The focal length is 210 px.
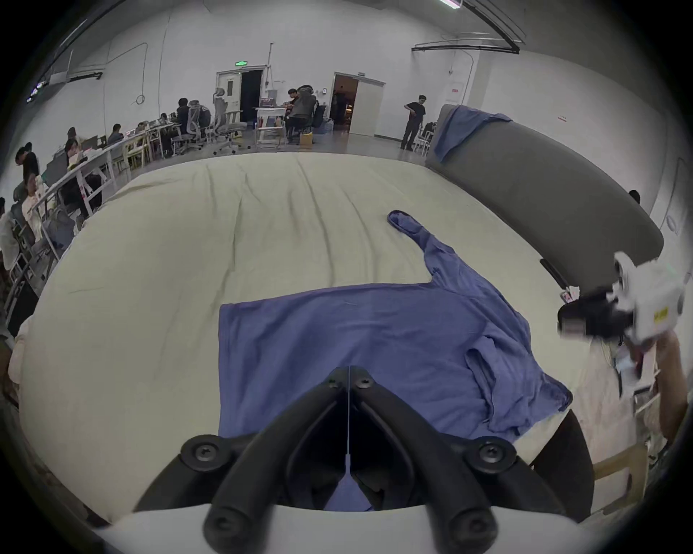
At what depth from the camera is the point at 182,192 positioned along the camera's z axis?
542mm

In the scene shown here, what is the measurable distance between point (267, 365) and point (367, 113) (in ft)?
25.240

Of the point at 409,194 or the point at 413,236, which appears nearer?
the point at 413,236

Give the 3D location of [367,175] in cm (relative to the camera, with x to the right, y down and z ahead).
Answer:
(9.2, -45.1, 83.3)

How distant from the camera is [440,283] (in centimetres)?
40.3

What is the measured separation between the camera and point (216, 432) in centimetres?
16.3

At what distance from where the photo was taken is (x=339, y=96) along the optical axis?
4923mm

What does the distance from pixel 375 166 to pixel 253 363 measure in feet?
3.459

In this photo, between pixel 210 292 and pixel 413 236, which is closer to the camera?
pixel 210 292

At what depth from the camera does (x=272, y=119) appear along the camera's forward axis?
2591 mm

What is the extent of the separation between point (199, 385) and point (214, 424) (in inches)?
2.22

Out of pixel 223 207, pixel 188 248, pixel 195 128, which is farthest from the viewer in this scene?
pixel 195 128

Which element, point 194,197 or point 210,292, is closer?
point 210,292

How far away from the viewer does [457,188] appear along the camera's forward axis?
1016 millimetres

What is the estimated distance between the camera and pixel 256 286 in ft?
1.069

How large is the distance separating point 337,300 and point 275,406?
0.607ft

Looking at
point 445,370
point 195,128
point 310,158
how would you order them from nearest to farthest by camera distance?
point 445,370, point 310,158, point 195,128

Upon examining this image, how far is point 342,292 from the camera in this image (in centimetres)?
34.4

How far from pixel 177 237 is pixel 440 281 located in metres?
0.615

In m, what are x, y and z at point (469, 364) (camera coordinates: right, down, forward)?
(0.193, 0.137, 0.270)

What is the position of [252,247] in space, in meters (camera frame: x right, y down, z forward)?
(-0.193, -0.061, 0.389)

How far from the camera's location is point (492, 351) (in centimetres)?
27.2

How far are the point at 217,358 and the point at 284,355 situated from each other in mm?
96
